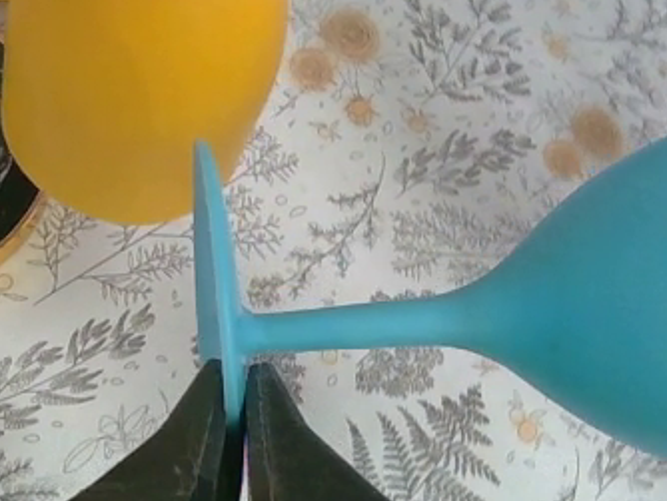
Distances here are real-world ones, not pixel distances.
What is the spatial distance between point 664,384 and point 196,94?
124 mm

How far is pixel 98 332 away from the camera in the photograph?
1.216 feet

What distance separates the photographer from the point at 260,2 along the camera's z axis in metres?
0.193

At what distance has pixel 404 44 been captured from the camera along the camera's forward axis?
0.512 meters

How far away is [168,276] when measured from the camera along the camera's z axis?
395mm

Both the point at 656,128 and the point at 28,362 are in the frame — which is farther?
the point at 656,128

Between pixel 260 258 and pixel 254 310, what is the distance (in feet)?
0.098

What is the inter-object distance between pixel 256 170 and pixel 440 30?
0.581 ft

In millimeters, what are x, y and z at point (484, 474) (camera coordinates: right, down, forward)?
(80, 120, 422)

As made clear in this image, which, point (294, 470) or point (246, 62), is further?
point (246, 62)

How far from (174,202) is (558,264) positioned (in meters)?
0.127

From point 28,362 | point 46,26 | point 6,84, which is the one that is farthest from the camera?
point 28,362

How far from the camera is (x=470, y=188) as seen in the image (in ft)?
1.605

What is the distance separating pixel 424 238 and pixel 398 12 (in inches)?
6.29

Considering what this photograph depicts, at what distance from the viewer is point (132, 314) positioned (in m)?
0.381

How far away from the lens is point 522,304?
0.498ft

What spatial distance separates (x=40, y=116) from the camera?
0.207 metres

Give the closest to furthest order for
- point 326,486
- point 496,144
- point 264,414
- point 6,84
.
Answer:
1. point 326,486
2. point 264,414
3. point 6,84
4. point 496,144

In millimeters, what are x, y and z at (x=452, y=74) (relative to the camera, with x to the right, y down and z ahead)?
(76, -114, 519)

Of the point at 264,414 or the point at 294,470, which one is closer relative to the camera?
the point at 294,470

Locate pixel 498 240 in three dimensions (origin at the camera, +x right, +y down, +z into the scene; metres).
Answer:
(0.098, -0.006, 0.483)

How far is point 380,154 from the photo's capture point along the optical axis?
0.473 meters

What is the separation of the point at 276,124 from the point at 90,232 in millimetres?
129
